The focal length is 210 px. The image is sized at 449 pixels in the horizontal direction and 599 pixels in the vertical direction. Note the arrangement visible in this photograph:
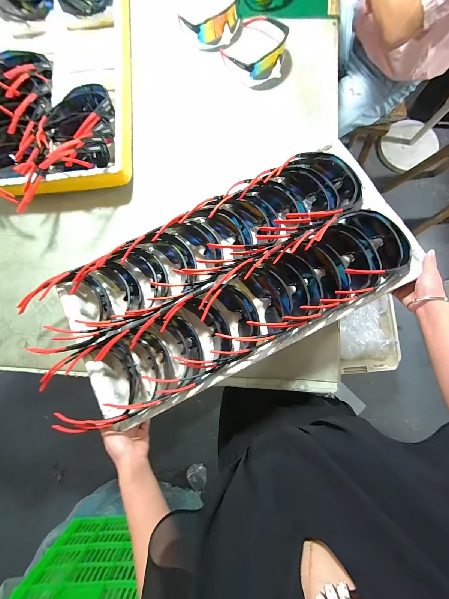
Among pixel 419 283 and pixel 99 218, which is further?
pixel 99 218

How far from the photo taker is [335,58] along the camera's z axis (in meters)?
0.57

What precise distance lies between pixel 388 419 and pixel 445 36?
62.28 inches

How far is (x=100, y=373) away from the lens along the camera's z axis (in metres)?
0.43

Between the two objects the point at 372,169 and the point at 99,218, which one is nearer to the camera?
the point at 99,218

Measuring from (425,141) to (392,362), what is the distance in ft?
4.71

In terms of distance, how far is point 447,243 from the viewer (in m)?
1.46

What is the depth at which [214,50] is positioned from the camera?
59.8 cm

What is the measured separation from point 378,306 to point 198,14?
125.8 cm

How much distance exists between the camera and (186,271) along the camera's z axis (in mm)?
419

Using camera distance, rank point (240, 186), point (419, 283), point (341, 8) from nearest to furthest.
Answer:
point (419, 283)
point (240, 186)
point (341, 8)

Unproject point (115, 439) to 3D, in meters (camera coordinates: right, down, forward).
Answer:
(-0.192, 0.247, 0.378)

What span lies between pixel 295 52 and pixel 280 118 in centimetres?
19.2

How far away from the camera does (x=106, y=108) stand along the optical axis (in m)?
0.50

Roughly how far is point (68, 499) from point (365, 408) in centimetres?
188.6

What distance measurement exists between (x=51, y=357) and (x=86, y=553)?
0.73 meters

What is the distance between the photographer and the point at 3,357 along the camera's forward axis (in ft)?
1.62

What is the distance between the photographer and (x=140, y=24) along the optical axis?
631mm

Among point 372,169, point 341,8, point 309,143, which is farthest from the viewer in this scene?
point 372,169

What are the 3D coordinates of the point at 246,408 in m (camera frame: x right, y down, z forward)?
(0.069, 0.344, 0.676)

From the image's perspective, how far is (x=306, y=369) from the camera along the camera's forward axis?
0.48 meters

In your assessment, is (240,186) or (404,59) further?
(404,59)

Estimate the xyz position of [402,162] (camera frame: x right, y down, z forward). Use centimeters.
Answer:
(117.9, -90.8, 142.0)
